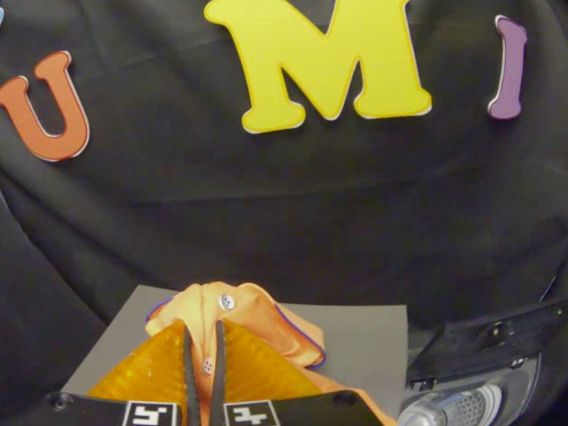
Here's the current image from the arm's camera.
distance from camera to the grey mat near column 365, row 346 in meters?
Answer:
~0.286m
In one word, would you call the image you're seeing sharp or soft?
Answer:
Soft
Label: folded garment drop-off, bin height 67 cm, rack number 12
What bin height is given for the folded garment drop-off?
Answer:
The bin height given is 67 cm.
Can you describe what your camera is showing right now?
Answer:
My gripper's orange fingers are over a piece of peach-orange fabric on a grey sheet, with a black cloth backdrop carrying colourful letters behind it.
